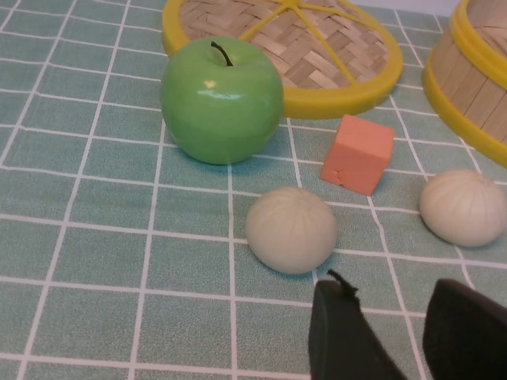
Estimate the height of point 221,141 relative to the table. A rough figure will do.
3 centimetres
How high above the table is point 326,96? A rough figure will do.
2 centimetres
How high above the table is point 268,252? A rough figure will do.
2 centimetres
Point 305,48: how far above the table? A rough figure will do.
3 centimetres
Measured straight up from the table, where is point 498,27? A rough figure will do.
3 centimetres
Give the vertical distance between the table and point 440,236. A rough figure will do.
0 centimetres
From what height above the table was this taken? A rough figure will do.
22 centimetres
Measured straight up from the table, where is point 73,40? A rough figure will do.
0 centimetres
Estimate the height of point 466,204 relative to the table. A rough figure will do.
3 centimetres
